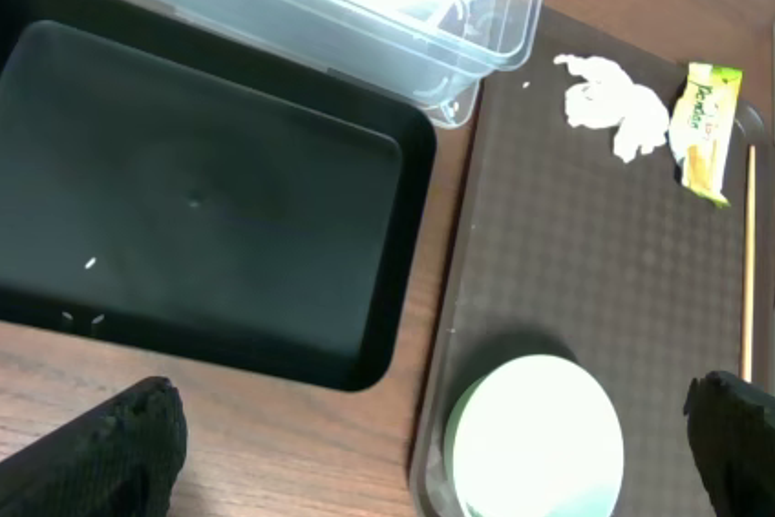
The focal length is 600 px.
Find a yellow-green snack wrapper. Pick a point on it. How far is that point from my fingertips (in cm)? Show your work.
Where the fingertips would meet: pixel (426, 405), depth ≈ 9.5 cm
Yellow-green snack wrapper: pixel (706, 106), depth ≈ 52.0 cm
Ahead = object depth - fingertip depth = 52.0 - 9.5 = 42.5 cm
Right of the fingertips ≈ 24.2 cm
Down from the fingertips ≈ -11.2 cm
Total distance = √(ahead² + right² + down²) = √(42.5² + 24.2² + (-11.2)²) = 50.2 cm
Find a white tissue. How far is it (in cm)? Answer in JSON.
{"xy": [607, 101], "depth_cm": 49.4}
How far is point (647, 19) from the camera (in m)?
0.554
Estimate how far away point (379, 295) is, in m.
0.389
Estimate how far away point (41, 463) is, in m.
0.065
